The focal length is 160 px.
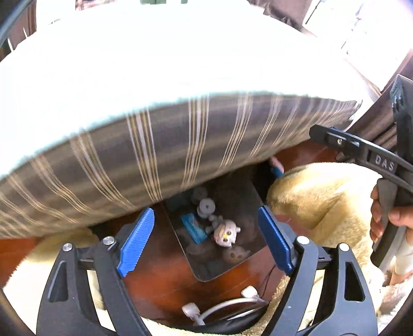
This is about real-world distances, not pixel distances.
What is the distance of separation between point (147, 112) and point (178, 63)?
0.035 metres

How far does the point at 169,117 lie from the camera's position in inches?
3.71

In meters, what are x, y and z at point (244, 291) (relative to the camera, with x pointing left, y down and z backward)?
(-0.124, 0.405, -0.393)

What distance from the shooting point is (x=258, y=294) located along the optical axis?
397 millimetres

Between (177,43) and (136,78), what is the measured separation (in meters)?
0.034

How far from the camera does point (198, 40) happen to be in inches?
3.17

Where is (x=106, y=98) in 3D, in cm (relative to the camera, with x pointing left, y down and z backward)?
(5.4, -3.7, -6.8)

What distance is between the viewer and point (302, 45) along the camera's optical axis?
145 mm

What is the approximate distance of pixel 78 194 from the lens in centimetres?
9.8

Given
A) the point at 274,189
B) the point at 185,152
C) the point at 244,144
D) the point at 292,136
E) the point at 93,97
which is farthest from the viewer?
the point at 274,189

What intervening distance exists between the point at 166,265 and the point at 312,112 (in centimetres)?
50.7

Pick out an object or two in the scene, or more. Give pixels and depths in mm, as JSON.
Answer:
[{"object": "white cup", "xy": [206, 206], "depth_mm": 446}]

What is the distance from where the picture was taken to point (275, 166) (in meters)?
0.557

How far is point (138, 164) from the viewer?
0.110 metres

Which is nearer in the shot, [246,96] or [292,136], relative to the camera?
[246,96]

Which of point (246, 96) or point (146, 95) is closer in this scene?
point (146, 95)

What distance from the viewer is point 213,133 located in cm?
12.3
